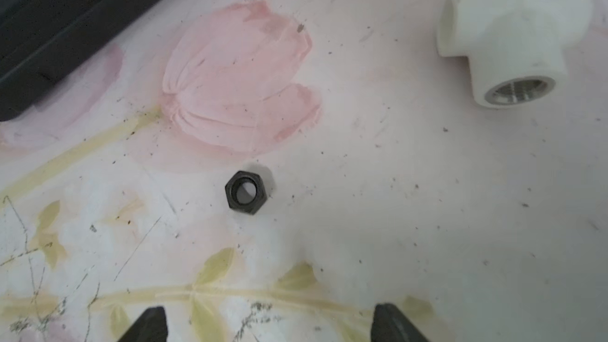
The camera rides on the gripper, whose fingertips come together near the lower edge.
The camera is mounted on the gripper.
The white pipe fitting located at column 512, row 25 sits 18.0 cm from the gripper's fingertips.
With respect to the gripper tips, the lateral displacement of the black hex nut located at column 244, row 177 is 1.4 cm to the left.
